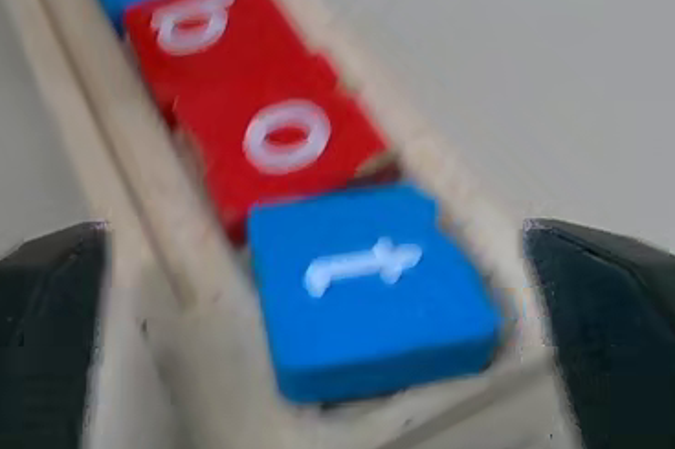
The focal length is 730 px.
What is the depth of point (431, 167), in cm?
12.9
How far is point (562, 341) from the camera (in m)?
0.089
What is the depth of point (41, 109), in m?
0.151
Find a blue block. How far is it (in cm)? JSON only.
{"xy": [378, 308], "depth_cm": 10.1}
